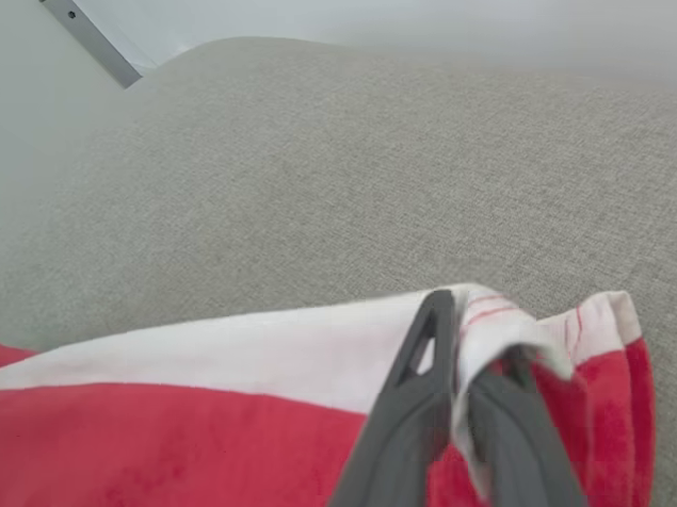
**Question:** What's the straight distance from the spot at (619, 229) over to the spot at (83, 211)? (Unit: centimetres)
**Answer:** 32.3

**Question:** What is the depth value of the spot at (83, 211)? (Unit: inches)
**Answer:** 14.6

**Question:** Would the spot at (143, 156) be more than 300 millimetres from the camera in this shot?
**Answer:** yes

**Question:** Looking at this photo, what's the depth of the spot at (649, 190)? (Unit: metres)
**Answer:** 0.175

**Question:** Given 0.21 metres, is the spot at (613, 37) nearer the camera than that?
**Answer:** no

